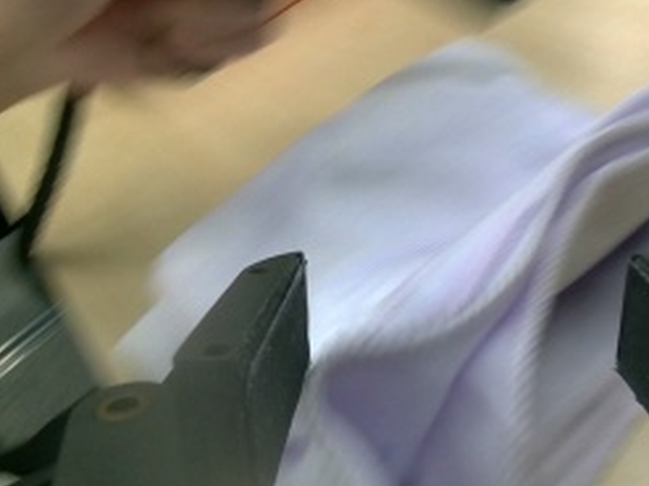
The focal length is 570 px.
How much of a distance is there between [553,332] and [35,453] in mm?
318

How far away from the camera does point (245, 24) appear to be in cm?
22.2

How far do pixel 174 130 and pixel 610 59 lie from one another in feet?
0.880

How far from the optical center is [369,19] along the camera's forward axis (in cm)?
40.0

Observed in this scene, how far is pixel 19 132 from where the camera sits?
1.558ft

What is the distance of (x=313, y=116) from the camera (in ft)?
1.117

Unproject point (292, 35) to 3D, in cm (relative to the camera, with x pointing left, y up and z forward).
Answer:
(2.1, 15.0, 42.4)

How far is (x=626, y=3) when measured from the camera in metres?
0.304

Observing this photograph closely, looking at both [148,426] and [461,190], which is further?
[461,190]

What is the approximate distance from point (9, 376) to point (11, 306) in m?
0.240

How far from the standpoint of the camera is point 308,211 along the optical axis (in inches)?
11.16

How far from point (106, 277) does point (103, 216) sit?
55 millimetres

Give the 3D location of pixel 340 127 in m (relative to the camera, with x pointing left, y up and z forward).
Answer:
(-0.010, 0.064, 0.322)

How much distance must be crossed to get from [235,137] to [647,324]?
0.301m

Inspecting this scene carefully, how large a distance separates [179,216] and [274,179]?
0.055 m

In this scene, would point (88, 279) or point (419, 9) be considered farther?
point (419, 9)

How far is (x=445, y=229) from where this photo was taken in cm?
24.1

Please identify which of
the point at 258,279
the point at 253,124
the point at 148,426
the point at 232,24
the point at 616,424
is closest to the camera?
the point at 148,426

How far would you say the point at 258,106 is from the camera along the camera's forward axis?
37.3 centimetres

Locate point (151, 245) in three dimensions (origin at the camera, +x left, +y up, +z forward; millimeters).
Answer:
(88, -2, 312)

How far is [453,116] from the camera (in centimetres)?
29.2

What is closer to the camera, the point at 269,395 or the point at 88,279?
the point at 269,395

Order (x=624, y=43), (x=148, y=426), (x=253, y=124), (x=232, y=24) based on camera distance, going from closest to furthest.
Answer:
(x=148, y=426)
(x=232, y=24)
(x=624, y=43)
(x=253, y=124)
